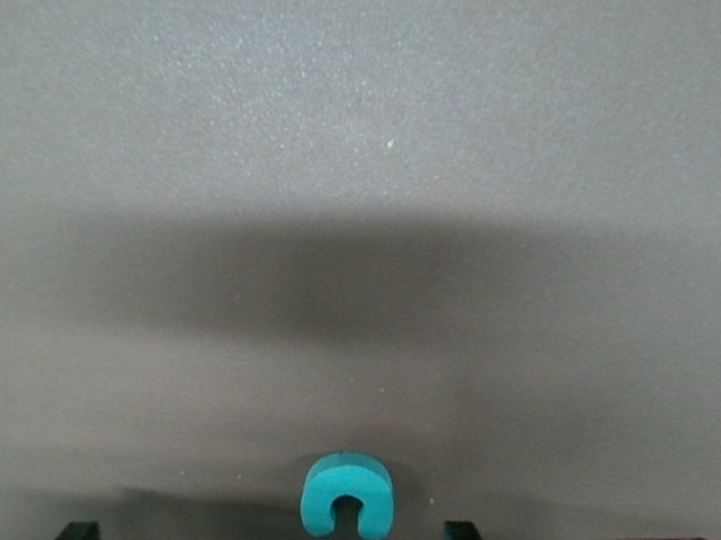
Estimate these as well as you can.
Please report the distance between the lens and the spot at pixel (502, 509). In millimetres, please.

164

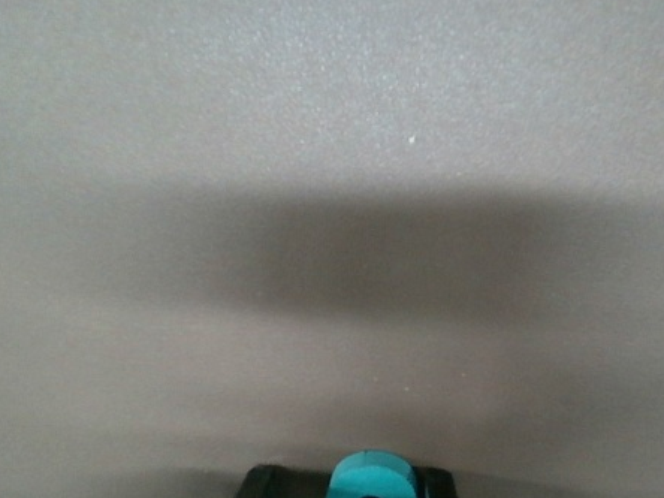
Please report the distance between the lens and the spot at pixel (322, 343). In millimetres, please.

147

